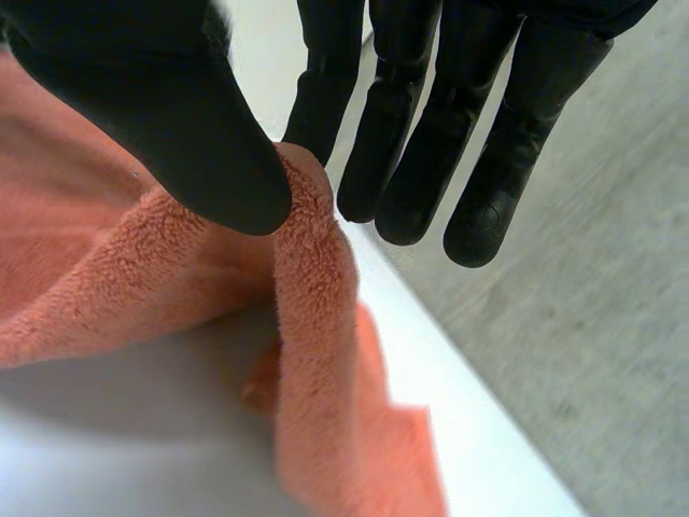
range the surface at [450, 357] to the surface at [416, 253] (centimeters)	20.2
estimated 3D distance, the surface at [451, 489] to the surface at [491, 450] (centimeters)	13.4
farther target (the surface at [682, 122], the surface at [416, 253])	surface at [416, 253]
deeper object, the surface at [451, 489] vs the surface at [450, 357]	surface at [450, 357]
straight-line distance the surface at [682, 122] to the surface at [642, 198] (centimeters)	11.1
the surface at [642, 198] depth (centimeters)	58.1
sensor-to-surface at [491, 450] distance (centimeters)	52.4
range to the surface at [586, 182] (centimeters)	62.6
